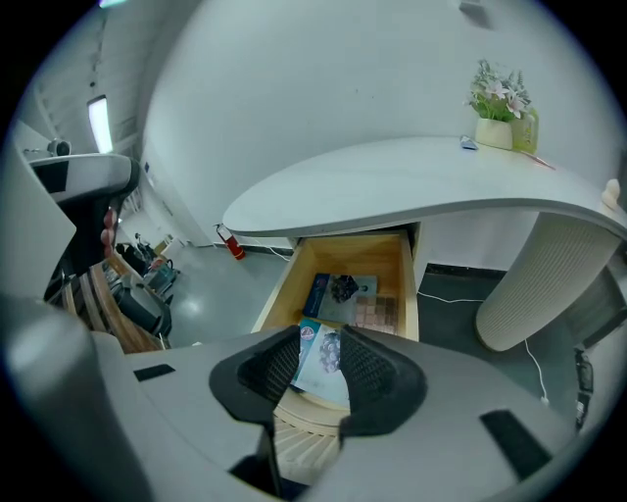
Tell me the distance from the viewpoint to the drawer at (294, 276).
about 29.4cm

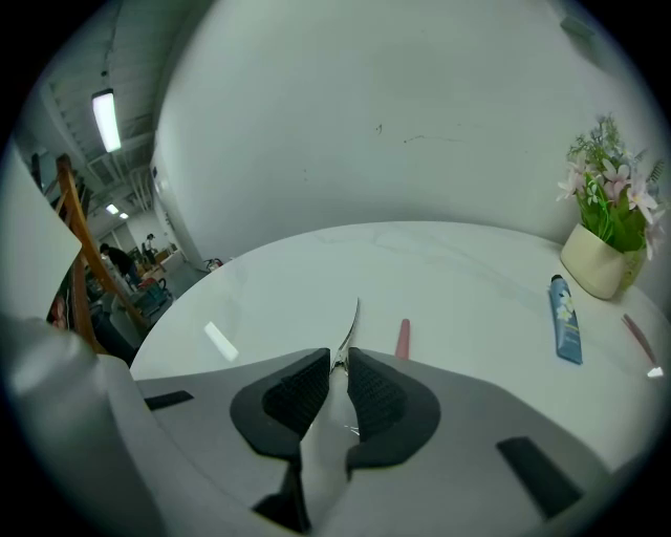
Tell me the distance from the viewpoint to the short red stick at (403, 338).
about 12.5cm

